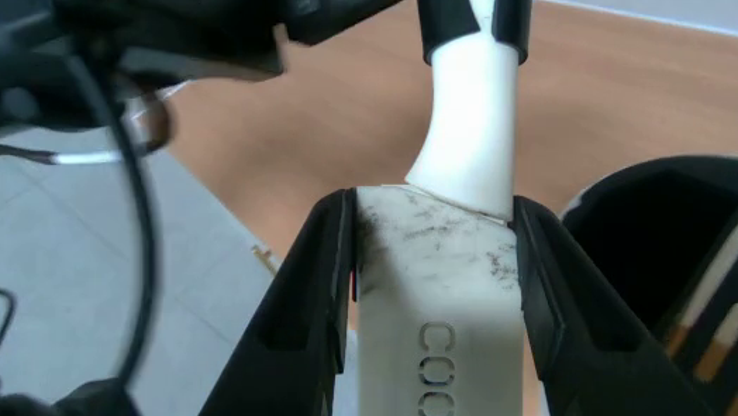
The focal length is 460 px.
<question>Is the surface at column 727, row 275 less than 8 centimeters from the camera? (Y/N)</question>
<answer>N</answer>
<question>Based on this photo, what's the distance between the surface at column 186, row 382 and the surface at column 319, row 251?</question>
<answer>Around 127.9 centimeters.</answer>
<question>Along the camera's viewing axis, how much farther is the surface at column 704, row 99 than the surface at column 380, row 344?</question>
<answer>Close to 38.3 centimeters.</answer>
<question>If you stretched a string from the surface at column 727, row 275 straight to the surface at column 380, row 344, how long would it be?</question>
<answer>About 16.5 centimeters apart.</answer>
<question>How far are the surface at column 683, row 329 and the surface at column 219, row 147 from each other?</question>
<answer>68.4 centimeters</answer>
